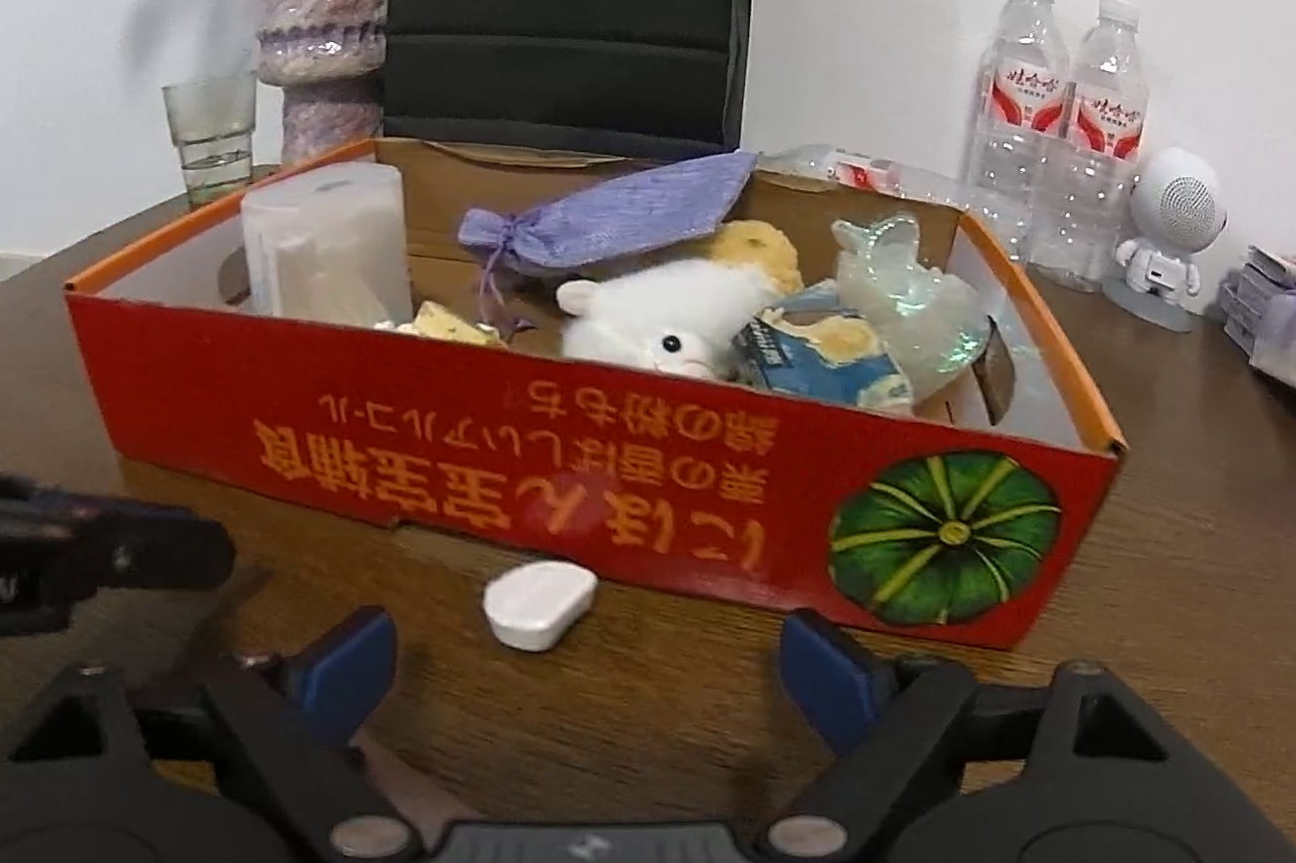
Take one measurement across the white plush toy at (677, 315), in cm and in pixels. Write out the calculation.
True size ≈ 7.1 cm
Edges: (556, 300), (745, 324)
Apparent size = sqrt((745 - 556)^2 + (324 - 300)^2) = 191 px
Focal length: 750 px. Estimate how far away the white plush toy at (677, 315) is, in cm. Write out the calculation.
Distance from the camera = focal length * true size / apparent size = 750 * 7.1 / 191 = 27.9 cm
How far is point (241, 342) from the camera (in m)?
0.197
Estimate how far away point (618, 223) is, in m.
0.325
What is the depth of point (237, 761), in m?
0.070
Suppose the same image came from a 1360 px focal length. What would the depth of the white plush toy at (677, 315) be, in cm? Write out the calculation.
Distance from the camera = focal length * true size / apparent size = 1360 * 7.1 / 191 = 50.6 cm
